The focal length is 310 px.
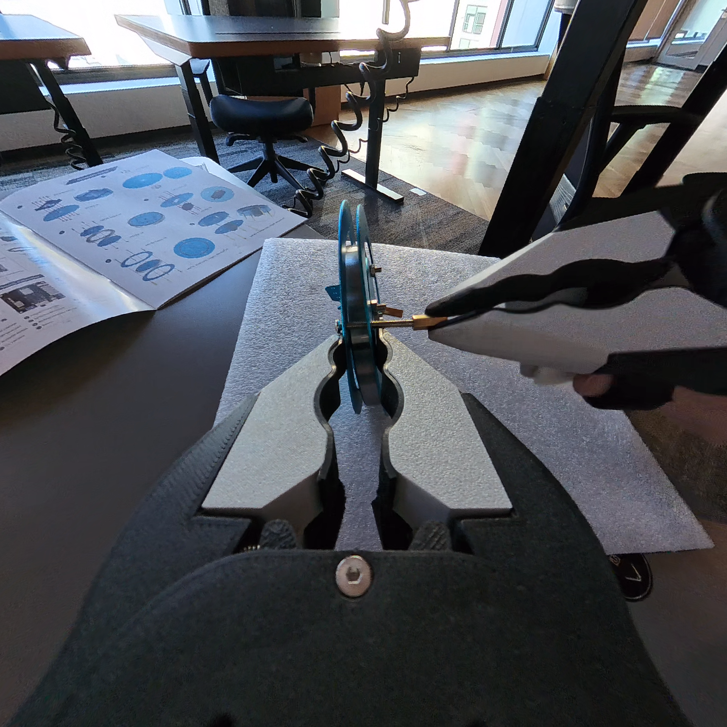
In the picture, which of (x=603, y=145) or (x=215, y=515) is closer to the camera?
(x=215, y=515)

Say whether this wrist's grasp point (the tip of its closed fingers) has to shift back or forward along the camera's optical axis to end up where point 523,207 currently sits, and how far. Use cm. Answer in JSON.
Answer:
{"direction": "forward", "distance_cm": 37.6}

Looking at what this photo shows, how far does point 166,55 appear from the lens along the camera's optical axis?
1.102 meters

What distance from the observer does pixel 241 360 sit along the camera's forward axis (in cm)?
23.2

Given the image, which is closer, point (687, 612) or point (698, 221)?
point (698, 221)

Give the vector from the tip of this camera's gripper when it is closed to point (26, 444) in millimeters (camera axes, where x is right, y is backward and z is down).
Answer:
(-204, -33, 64)

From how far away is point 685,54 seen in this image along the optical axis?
193.96 inches

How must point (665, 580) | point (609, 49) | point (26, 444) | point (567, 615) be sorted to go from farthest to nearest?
point (609, 49) → point (26, 444) → point (665, 580) → point (567, 615)

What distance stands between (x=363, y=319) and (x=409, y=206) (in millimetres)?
2126

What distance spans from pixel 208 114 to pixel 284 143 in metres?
0.668

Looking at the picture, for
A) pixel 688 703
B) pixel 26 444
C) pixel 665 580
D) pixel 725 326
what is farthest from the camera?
pixel 26 444

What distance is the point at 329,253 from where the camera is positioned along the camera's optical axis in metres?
0.326

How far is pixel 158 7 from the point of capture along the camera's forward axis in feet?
7.575

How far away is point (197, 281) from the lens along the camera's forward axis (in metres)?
0.290

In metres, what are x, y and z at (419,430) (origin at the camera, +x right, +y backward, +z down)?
(0.015, -0.082, 0.018)

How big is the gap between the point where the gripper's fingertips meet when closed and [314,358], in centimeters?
4.5

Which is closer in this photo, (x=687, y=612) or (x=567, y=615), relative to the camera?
(x=567, y=615)

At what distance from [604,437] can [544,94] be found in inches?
19.64

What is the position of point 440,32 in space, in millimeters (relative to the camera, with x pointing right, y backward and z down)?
(979, -3855, -4180)

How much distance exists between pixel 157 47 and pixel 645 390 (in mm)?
1759

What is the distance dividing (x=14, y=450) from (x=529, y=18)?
7307mm

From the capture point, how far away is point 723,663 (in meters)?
0.137

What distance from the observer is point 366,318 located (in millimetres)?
126

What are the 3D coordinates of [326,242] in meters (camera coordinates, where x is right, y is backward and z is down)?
(-0.041, -0.338, -0.134)

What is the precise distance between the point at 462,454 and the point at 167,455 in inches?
7.22

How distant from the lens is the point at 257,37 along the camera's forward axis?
99.8 centimetres

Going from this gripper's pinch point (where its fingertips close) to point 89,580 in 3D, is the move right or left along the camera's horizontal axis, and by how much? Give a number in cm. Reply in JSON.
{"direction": "left", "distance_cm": 13.0}
